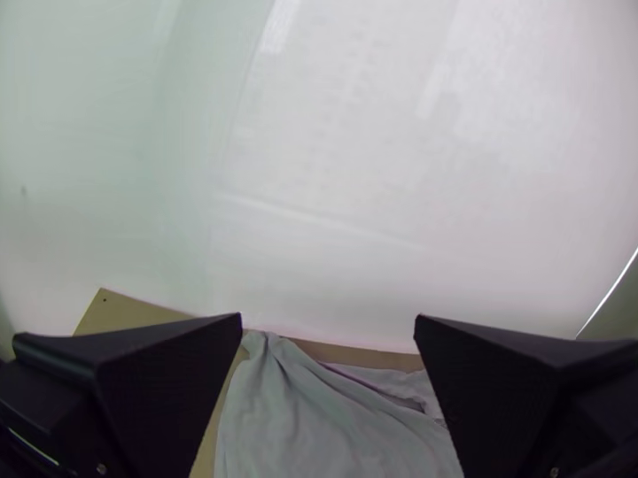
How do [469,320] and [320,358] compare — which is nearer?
[320,358]

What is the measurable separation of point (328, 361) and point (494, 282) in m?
0.390

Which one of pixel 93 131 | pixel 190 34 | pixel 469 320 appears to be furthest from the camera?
pixel 469 320

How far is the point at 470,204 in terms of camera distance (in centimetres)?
48.1

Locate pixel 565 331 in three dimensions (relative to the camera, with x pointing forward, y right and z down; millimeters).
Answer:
(771, 854, 322)

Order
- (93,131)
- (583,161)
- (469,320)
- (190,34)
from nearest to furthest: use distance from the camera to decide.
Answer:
(190,34) < (93,131) < (583,161) < (469,320)

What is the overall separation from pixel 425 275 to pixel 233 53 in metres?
0.491

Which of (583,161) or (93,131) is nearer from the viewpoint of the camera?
(93,131)

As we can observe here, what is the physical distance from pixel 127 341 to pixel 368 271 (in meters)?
0.495

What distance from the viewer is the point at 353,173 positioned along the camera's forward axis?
1.434 ft

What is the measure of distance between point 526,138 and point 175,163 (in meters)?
0.571

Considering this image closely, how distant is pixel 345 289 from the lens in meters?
0.546

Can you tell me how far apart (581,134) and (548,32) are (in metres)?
0.229

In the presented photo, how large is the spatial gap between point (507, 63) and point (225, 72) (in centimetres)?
41.7

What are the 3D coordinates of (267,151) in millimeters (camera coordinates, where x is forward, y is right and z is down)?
(409, -72, -121)

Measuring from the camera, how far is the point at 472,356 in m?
0.067

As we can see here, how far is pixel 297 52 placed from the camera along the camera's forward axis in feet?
1.108

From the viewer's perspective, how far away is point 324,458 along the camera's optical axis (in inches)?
14.47

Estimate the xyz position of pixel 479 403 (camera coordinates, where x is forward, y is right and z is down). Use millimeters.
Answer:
(62, 40, 42)

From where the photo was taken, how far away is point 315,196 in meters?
0.452

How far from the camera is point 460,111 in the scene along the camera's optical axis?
15.53 inches

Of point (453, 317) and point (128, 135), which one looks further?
point (453, 317)

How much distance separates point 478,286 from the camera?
58.4 cm
